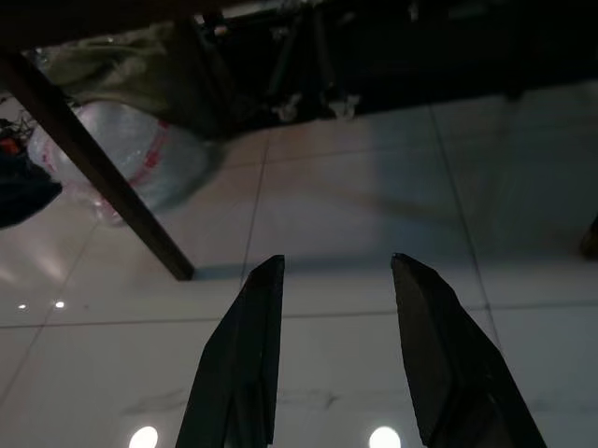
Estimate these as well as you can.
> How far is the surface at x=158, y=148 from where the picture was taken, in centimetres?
Estimated at 111.5 cm.
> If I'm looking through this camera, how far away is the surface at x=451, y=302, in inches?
I'd estimate 3.4 in.
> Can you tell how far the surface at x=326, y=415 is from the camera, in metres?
Maybe 0.670 m.
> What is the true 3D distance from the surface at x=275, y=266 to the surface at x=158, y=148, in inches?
Straight line: 44.1 in.
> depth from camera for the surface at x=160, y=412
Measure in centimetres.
Roughly 75.9 cm.
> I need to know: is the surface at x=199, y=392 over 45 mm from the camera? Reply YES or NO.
YES.
